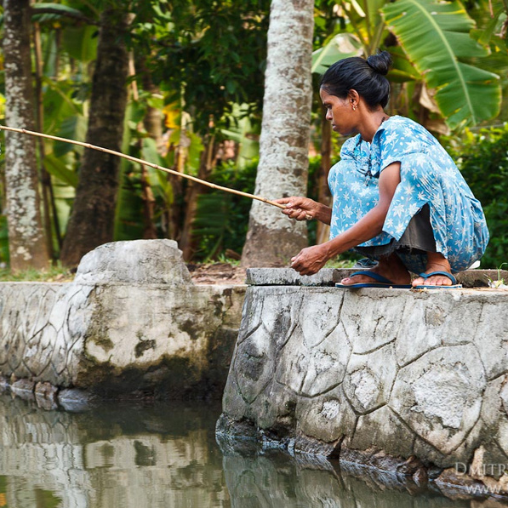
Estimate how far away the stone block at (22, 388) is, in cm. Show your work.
Opposite edges: (10, 387), (34, 387)
True span ~ 19.8 cm
Apparent span = 34 - 10 = 24 px
Focal length ~ 790 px
Distance = focal length * true span / apparent span = 790 * 19.8 / 24 = 651.8 cm
